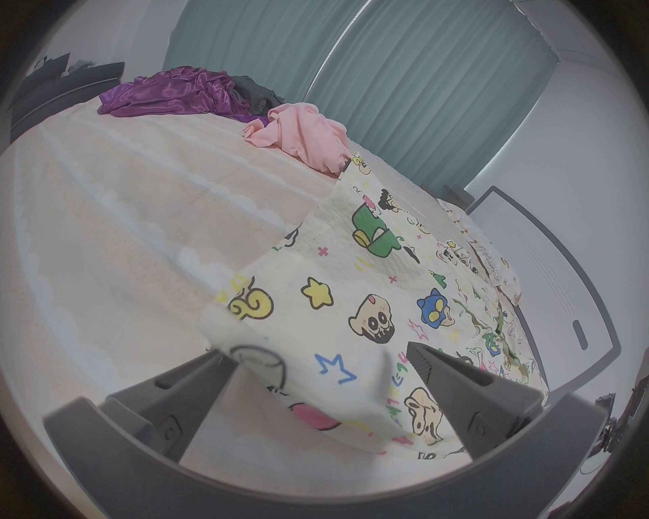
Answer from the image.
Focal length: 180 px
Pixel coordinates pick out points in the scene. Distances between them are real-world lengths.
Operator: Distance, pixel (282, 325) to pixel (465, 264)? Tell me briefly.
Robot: Best guess: 16.9 inches.
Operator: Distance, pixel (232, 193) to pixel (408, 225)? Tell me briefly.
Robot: Best guess: 10.5 inches.
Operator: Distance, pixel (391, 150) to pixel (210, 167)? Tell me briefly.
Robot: Best guess: 62.2 inches.
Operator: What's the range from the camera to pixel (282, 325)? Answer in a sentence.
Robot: The depth is 3.6 inches.
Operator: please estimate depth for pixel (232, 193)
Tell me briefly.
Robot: Estimated at 5.7 inches.
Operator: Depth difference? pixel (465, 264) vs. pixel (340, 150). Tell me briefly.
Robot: Close to 2.6 inches.
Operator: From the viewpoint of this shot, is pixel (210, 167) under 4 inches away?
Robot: no
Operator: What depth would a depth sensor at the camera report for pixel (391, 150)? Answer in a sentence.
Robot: The camera is 50.9 inches from pixel (391, 150).
